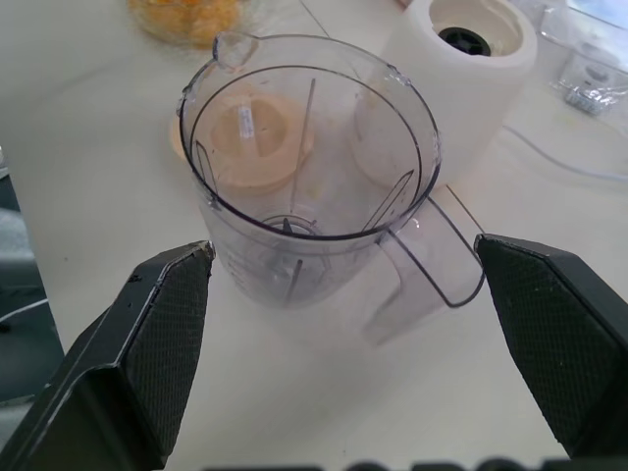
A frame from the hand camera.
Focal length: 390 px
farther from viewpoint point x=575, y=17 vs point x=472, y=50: point x=575, y=17
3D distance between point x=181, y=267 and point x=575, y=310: 7.2 centimetres
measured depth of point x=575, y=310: 6.4 centimetres
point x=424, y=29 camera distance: 30.0 centimetres
